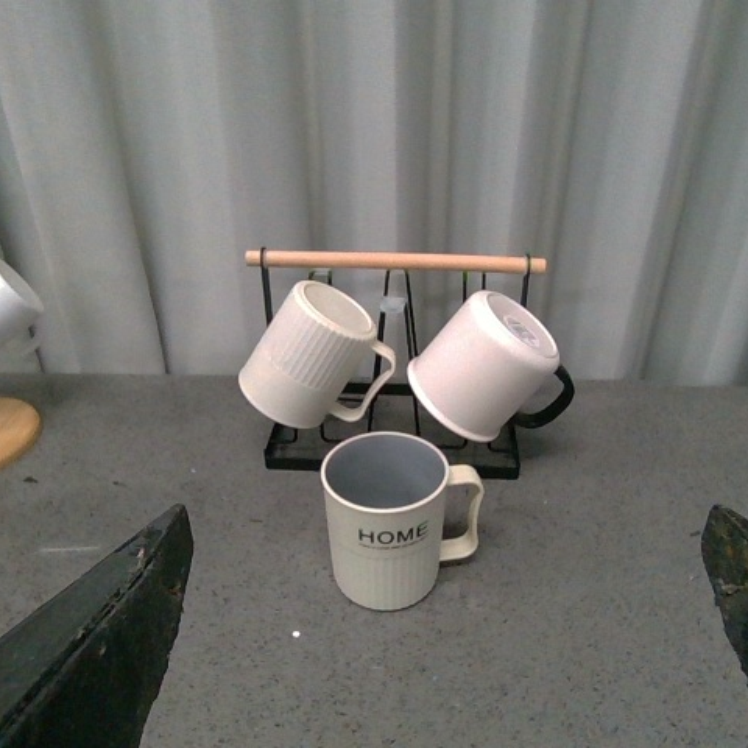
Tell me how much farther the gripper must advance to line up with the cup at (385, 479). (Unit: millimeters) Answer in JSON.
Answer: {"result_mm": 285}
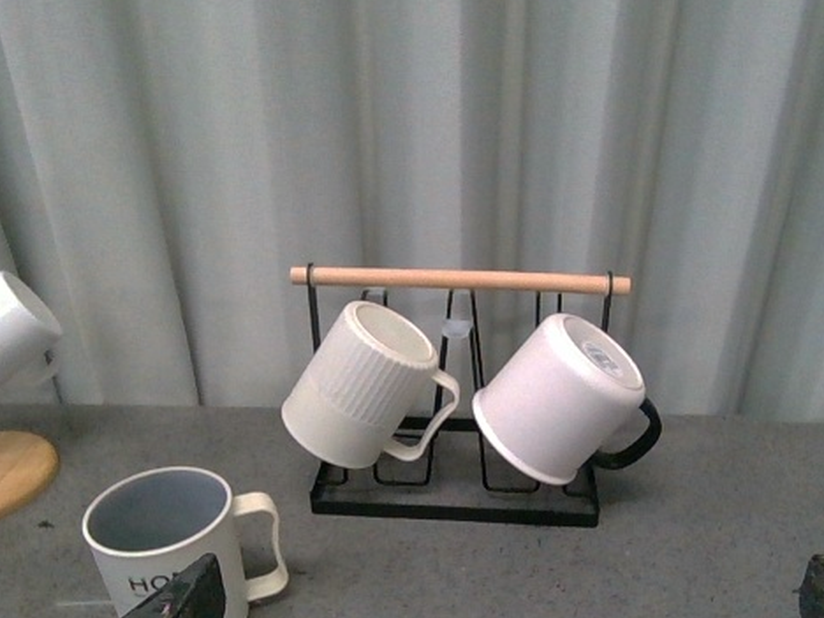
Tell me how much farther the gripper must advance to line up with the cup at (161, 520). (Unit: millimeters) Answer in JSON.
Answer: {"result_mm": 275}
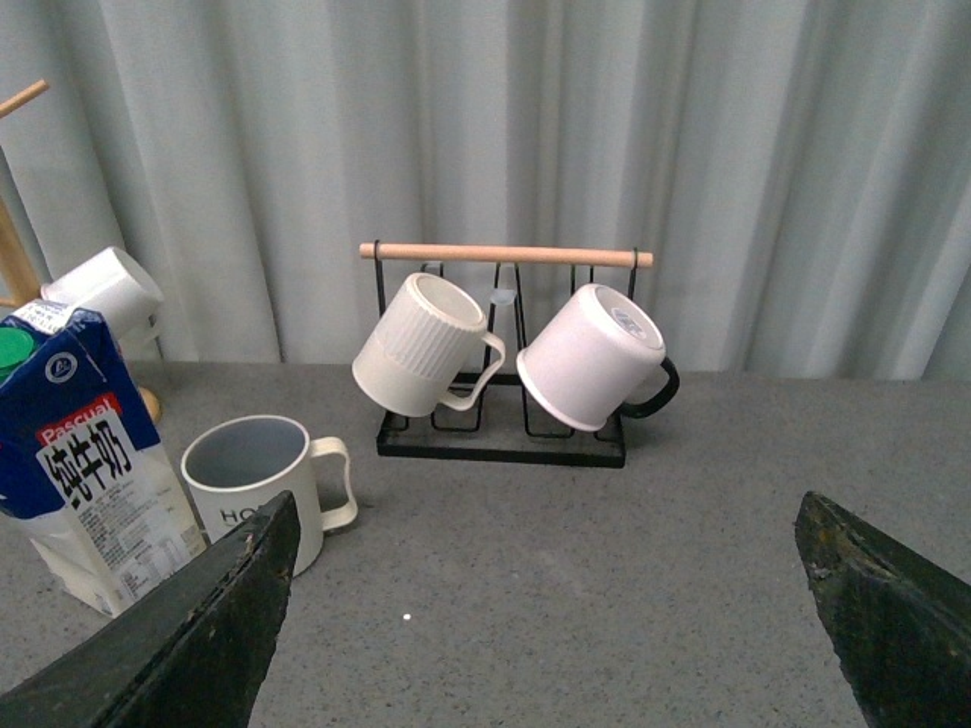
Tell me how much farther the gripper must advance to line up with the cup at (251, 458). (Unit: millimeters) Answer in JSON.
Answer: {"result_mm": 278}
